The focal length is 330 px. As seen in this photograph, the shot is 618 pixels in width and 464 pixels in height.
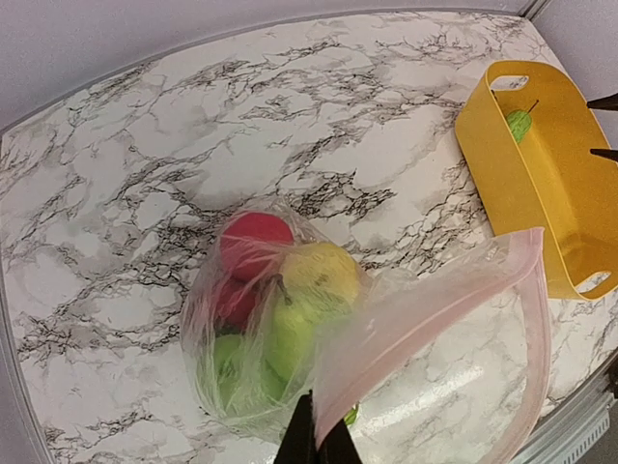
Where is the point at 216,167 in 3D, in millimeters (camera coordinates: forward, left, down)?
(374, 118, -85)

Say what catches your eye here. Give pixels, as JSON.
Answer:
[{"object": "red apple", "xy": [256, 237]}, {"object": "yellow lemon", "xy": [321, 275]}]

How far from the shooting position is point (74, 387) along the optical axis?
0.975 feet

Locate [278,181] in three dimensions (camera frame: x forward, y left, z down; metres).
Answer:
(0.378, 0.043, -0.067)

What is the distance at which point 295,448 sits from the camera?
0.210 ft

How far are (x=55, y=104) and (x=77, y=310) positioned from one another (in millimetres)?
327

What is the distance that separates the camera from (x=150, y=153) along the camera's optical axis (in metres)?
0.370

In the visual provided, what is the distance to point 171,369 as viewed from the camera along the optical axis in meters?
0.319

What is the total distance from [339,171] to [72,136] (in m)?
0.384

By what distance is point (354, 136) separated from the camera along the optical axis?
40.3 centimetres

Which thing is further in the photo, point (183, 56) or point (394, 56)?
point (394, 56)

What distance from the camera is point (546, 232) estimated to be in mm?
283

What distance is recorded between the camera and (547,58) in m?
0.510

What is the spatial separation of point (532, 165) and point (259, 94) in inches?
16.68

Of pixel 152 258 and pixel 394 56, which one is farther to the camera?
pixel 394 56

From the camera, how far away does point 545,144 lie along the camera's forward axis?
42.9 cm

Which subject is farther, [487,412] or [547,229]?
[487,412]

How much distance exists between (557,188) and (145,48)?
26.99 inches
